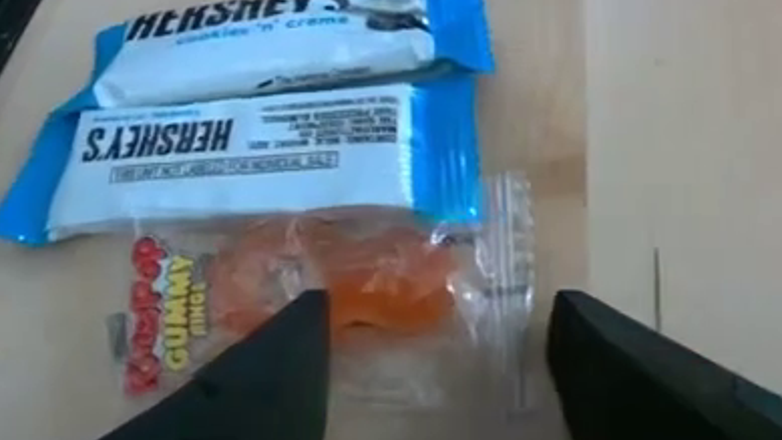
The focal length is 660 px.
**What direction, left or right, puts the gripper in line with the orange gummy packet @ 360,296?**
left

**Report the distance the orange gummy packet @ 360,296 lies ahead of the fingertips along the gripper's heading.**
0.2 in

